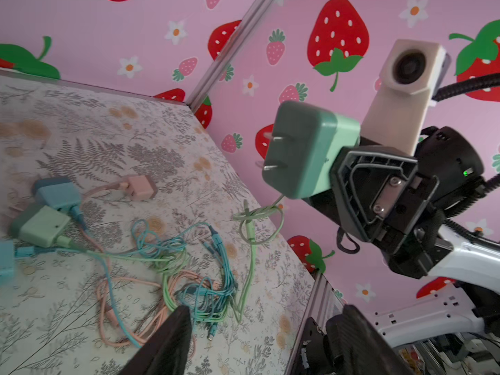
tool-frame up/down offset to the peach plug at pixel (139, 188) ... down 11.4 centimetres
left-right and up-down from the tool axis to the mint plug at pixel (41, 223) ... left 28.6 centimetres, down 8.6 centimetres
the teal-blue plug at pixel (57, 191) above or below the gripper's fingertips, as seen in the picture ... above
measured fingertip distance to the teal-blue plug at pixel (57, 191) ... 38.1 centimetres
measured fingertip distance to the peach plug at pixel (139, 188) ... 41.2 centimetres
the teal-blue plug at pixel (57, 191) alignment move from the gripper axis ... left 29.9 centimetres, down 7.0 centimetres
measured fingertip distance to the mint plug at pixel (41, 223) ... 34.6 centimetres
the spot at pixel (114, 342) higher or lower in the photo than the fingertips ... lower
